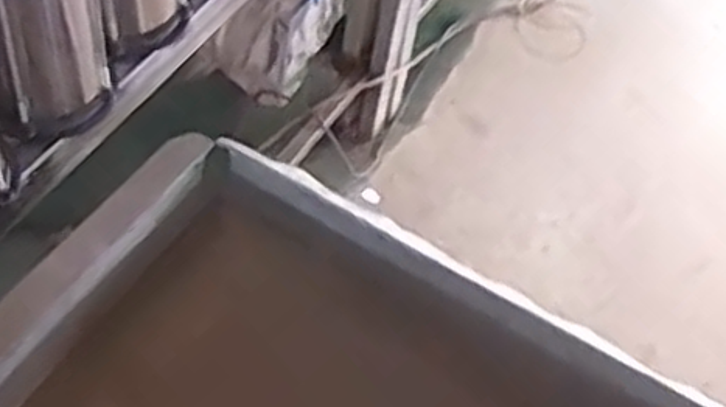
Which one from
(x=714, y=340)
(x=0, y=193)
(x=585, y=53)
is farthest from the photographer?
(x=585, y=53)

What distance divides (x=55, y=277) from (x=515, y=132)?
55.63 inches

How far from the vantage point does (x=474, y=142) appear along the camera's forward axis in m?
2.085

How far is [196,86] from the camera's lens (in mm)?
2055

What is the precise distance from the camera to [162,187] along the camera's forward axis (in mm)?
935

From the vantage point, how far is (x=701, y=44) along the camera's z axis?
233.3 centimetres

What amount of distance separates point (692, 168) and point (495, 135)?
0.397 m

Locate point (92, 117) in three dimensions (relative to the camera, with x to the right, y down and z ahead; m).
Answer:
(-0.276, -0.088, 0.964)

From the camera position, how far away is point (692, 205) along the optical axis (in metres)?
2.008

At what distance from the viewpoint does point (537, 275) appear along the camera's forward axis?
6.158 feet

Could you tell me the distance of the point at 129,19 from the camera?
39.67 inches

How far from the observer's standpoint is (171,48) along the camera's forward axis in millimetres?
1069

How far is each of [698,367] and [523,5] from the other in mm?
956

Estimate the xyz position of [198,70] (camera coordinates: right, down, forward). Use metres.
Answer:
(-0.351, -0.283, 2.038)

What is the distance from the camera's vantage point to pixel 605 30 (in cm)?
233.5

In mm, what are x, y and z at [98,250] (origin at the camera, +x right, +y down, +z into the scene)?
(-246, 44, 882)

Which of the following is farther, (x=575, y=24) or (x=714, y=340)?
(x=575, y=24)

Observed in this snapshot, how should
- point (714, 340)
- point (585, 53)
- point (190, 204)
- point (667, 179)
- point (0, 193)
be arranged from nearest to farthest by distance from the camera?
1. point (0, 193)
2. point (190, 204)
3. point (714, 340)
4. point (667, 179)
5. point (585, 53)

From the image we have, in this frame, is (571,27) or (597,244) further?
(571,27)

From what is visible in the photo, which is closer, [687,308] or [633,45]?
[687,308]

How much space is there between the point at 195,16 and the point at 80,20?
22.6 cm

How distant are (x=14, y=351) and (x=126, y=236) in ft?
0.514

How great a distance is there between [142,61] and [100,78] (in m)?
0.105
